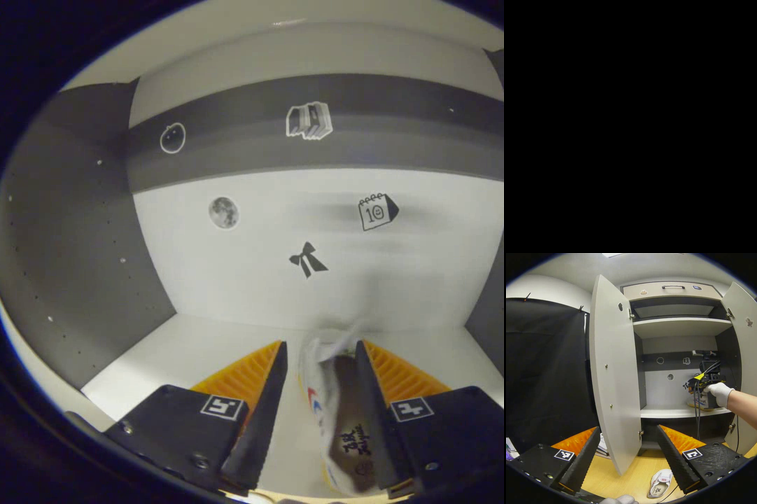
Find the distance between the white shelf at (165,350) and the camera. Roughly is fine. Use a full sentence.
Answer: Along the camera's viewing axis, the white shelf at (165,350) is 30 cm out.
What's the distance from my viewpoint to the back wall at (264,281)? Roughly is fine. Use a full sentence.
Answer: The range from the camera to the back wall at (264,281) is 29 cm.
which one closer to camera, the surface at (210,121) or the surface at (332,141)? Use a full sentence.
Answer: Out of the surface at (210,121) and the surface at (332,141), closest to the camera is the surface at (332,141).
